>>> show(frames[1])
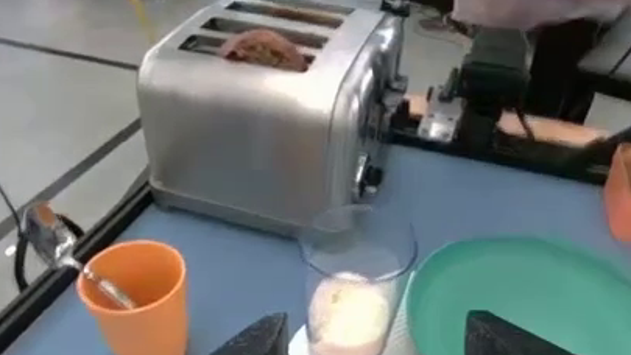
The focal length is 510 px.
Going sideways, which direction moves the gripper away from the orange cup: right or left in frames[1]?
right
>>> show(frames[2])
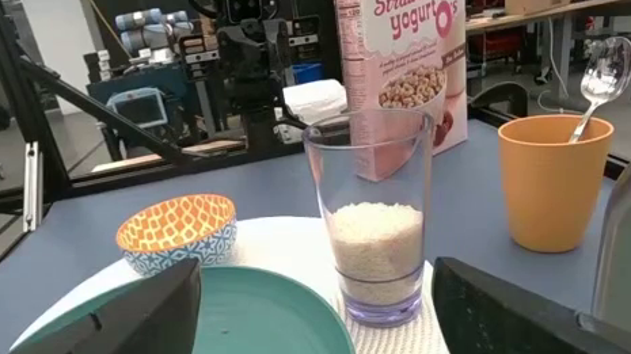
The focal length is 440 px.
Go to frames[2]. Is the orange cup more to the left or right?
right
